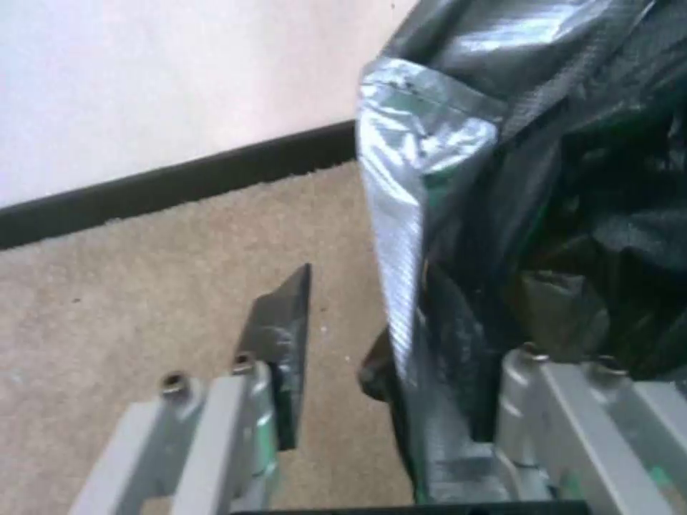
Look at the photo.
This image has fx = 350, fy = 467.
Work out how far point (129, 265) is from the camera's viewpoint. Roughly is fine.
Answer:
About 0.47 m
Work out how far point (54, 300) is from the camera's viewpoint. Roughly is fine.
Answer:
About 0.45 m
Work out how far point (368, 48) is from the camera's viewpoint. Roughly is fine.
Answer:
About 0.47 m
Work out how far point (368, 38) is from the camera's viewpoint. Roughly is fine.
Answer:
About 0.47 m
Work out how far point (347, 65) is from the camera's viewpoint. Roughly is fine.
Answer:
About 0.48 m
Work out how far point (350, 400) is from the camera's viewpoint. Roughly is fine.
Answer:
About 0.36 m
